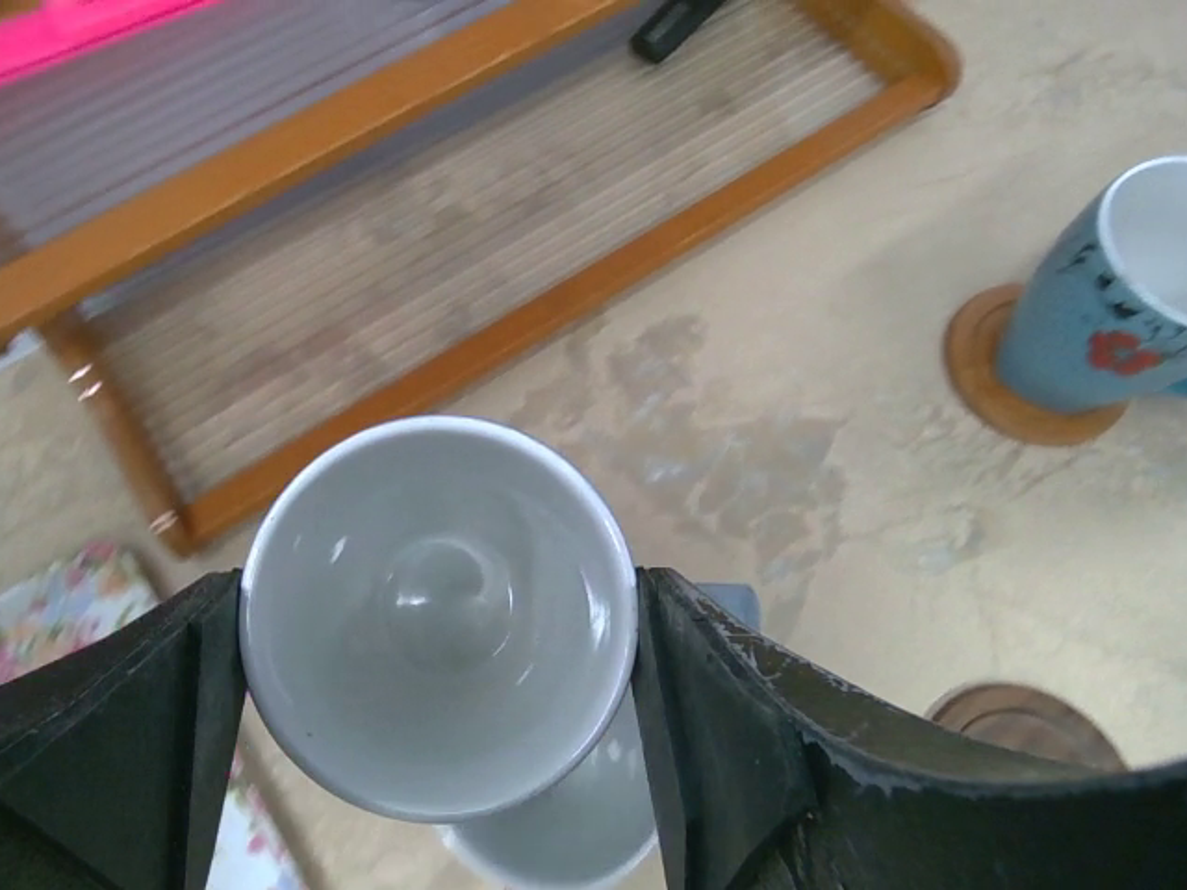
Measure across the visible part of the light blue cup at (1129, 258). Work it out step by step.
Actual span ≈ 9.4 cm
Opposite edges: (1129, 169), (1129, 397)
Apparent span = 397 − 169 = 228 px
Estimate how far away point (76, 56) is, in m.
0.302
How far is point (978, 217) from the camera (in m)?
0.440
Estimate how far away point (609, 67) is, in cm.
48.6
